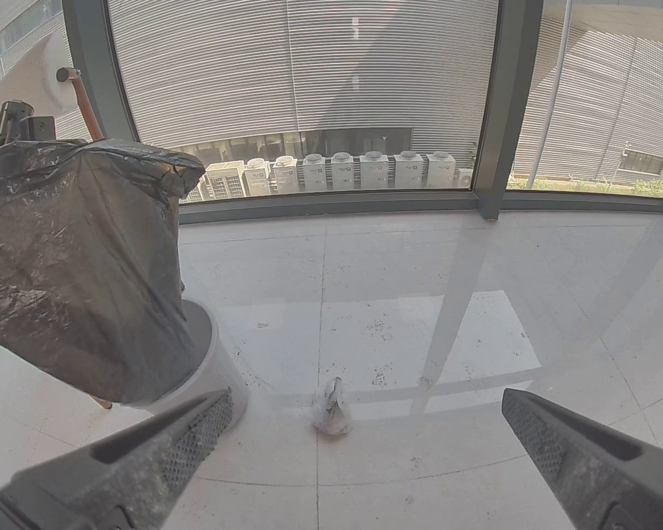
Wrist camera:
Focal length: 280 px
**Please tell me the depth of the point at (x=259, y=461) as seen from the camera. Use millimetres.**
Approximately 507 mm.

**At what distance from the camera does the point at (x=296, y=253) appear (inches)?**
Approximately 37.8 in.

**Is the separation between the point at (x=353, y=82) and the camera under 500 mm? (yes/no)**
No.

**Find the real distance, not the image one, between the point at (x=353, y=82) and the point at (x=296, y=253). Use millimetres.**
Approximately 603 mm.

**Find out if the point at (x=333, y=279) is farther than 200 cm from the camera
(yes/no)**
No.

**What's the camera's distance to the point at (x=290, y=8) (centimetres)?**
Approximately 66.5 cm.

